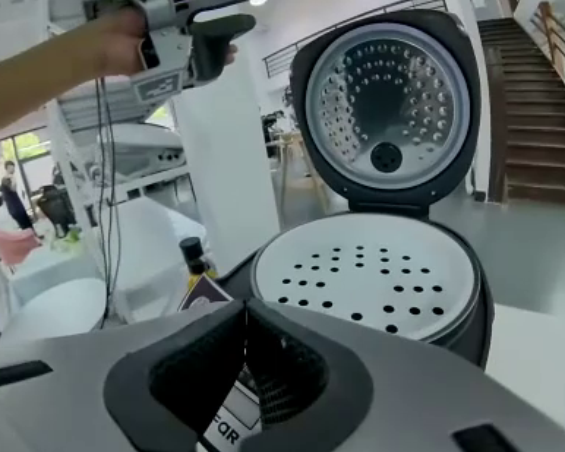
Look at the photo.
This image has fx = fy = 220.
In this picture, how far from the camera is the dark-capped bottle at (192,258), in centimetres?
approx. 31.2 centimetres

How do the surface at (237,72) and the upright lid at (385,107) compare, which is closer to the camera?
the upright lid at (385,107)

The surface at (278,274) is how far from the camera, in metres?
approx. 0.292 metres

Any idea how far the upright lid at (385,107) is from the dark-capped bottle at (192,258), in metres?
approx. 0.355 metres

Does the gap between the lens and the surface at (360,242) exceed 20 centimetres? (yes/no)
yes

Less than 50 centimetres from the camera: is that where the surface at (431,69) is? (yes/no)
yes

